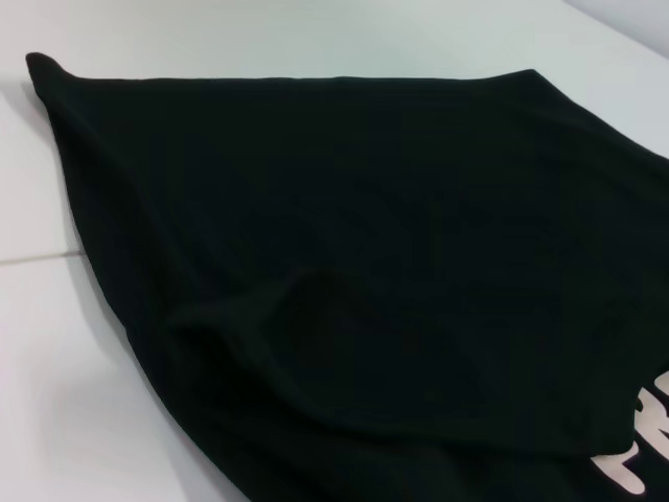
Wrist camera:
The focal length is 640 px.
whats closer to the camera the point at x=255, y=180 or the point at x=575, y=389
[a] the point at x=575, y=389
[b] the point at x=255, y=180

[a] the point at x=575, y=389

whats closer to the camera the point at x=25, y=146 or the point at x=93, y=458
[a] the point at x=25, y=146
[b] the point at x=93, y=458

[b] the point at x=93, y=458

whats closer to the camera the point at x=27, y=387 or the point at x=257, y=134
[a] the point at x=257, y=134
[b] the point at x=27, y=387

[b] the point at x=27, y=387

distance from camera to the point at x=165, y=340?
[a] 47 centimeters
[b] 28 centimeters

[b] 28 centimeters

